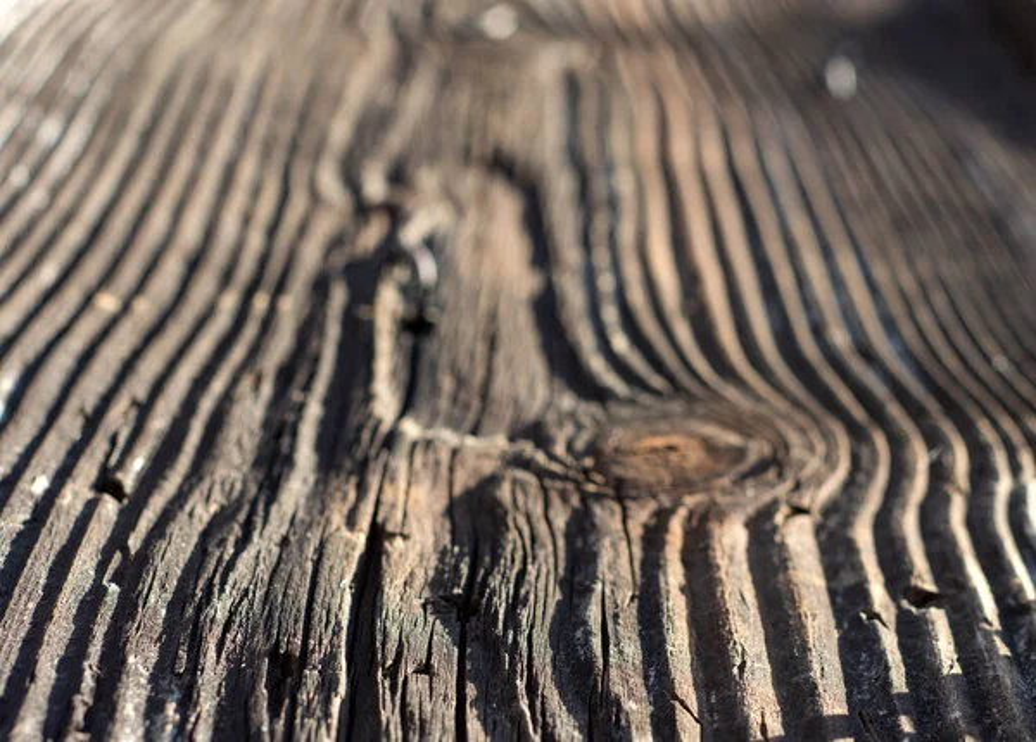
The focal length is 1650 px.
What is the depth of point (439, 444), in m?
0.21
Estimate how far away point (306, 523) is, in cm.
19.9
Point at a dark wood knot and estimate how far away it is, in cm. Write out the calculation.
Position in the image: (691, 456)
Edges: (591, 452), (786, 459)
Span in pixels = √((786 − 591)² + (459 − 452)²) = 195 px
Physical span ≈ 2.5 cm
Depth = focal length × physical span ÷ span in pixels = 1650 × 2.5 ÷ 195 = 21.2 cm
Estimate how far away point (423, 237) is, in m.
0.25
